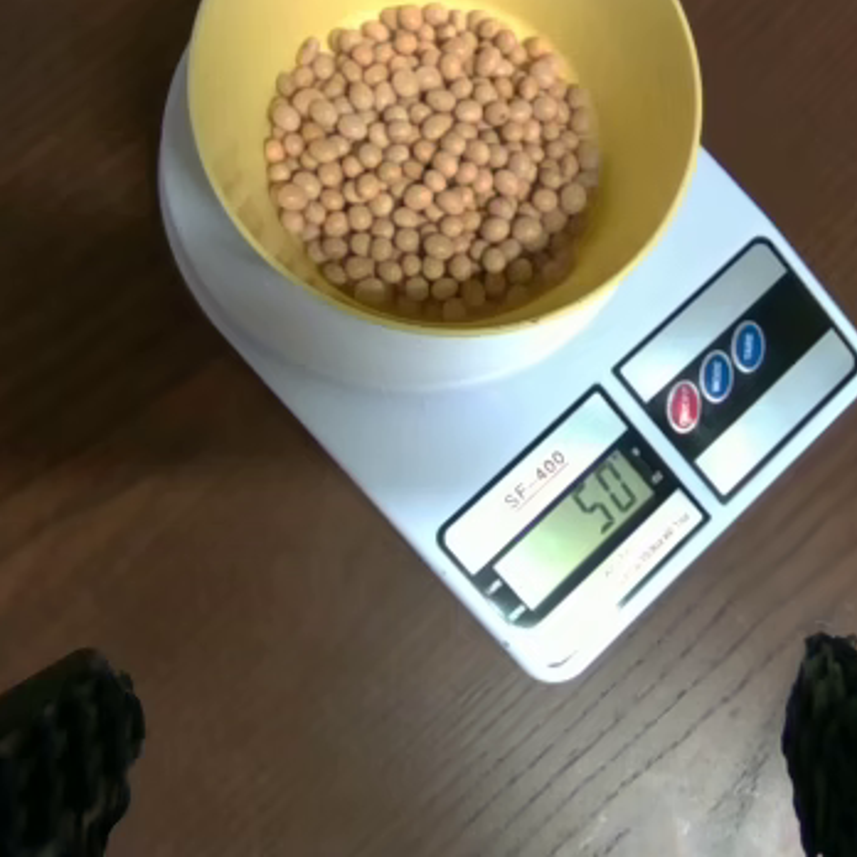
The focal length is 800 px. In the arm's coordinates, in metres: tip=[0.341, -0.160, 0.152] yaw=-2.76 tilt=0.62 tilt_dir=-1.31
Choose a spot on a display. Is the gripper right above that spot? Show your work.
Display: at (589, 506)
Going straight down, the gripper lands at: (415, 603)
Error right in the image ≈ 0.051 m
Error up in the image ≈ 0.031 m
Image right, in the arm's axes = (cos(yaw), sin(yaw)) = (cos(-2.76), sin(-2.76)) = (-0.928, -0.372)
Image up, in the arm's axes = (-sin(yaw), cos(yaw)) = (0.372, -0.928)
Move = error right · image right + error up · image up = 0.051 · (-0.928, -0.372) + 0.031 · (0.372, -0.928) = (-0.036, -0.048) m
New position = tip + move = (0.341, -0.160) + (-0.036, -0.048) = (0.305, -0.208) m
Distance to move = √((-0.036)² + (-0.048)²) = 0.060 m
Lined up (within 0.02 m)? 0.060 ≥ 0.02, so no
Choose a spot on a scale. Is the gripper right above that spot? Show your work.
Scale: at (382, 439)
Going straight down, the gripper lands at: (415, 603)
Error right in the image ≈ -0.012 m
Error up in the image ≈ 0.049 m
Image right, in the arm's axes = (cos(yaw), sin(yaw)) = (cos(-2.76), sin(-2.76)) = (-0.928, -0.372)
Image up, in the arm's axes = (-sin(yaw), cos(yaw)) = (0.372, -0.928)
Move = error right · image right + error up · image up = -0.012 · (-0.928, -0.372) + 0.049 · (0.372, -0.928) = (0.029, -0.041) m
New position = tip + move = (0.341, -0.160) + (0.029, -0.041) = (0.370, -0.201) m
Distance to move = √(0.029² + (-0.041)²) = 0.050 m
Lined up (within 0.02 m)? 0.050 ≥ 0.02, so no
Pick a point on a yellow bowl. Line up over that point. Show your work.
Yellow bowl: at (648, 70)
Going straight down, the gripper lands at: (415, 603)
Error right in the image ≈ 0.054 m
Error up in the image ≈ 0.139 m
Image right, in the arm's axes = (cos(yaw), sin(yaw)) = (cos(-2.76), sin(-2.76)) = (-0.928, -0.372)
Image up, in the arm's axes = (-sin(yaw), cos(yaw)) = (0.372, -0.928)
Move = error right · image right + error up · image up = 0.054 · (-0.928, -0.372) + 0.139 · (0.372, -0.928) = (0.002, -0.149) m
New position = tip + move = (0.341, -0.160) + (0.002, -0.149) = (0.343, -0.309) m
Distance to move = √(0.002² + (-0.149)²) = 0.149 m
Already lined up (within 0.02 m)? 0.149 ≥ 0.02, so no
